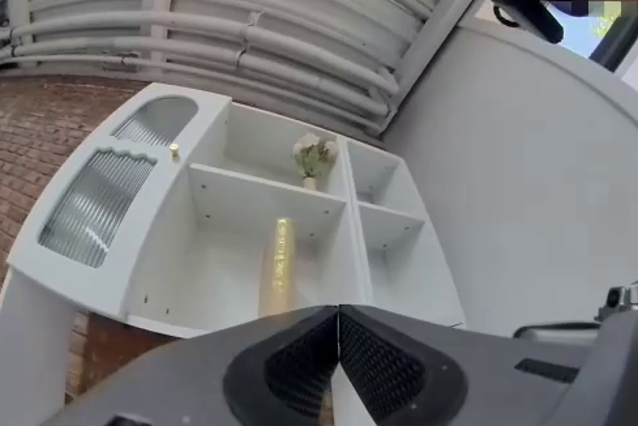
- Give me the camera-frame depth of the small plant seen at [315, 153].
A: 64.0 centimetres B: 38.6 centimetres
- A
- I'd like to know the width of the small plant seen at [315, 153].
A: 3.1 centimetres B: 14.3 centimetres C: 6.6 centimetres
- B
